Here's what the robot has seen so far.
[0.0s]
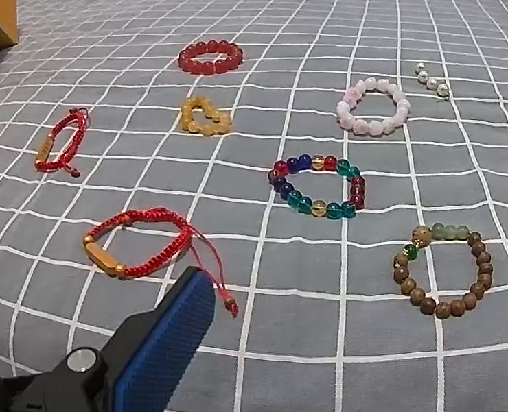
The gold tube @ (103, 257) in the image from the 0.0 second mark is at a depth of 24.2 centimetres.
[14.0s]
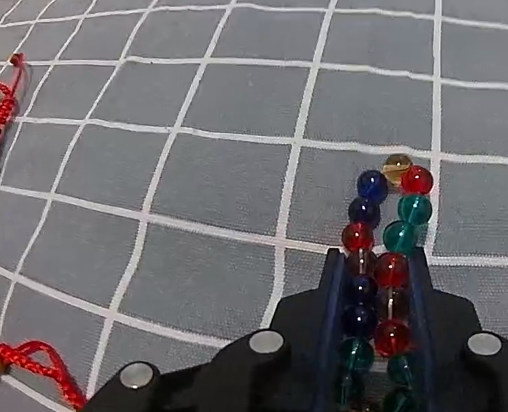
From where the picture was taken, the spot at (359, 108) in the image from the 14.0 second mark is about 14.8 centimetres away.
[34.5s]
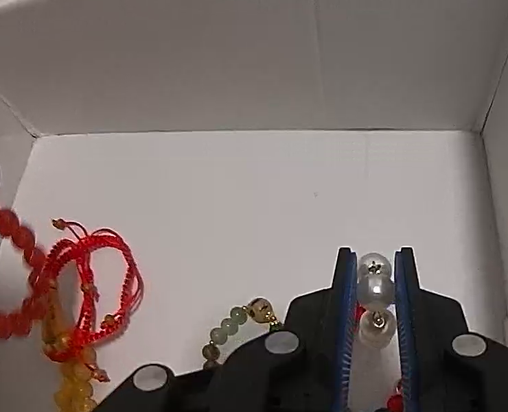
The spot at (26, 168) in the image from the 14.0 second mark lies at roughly 17.4 centimetres from the camera.
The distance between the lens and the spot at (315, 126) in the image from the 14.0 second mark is 14.8 centimetres.
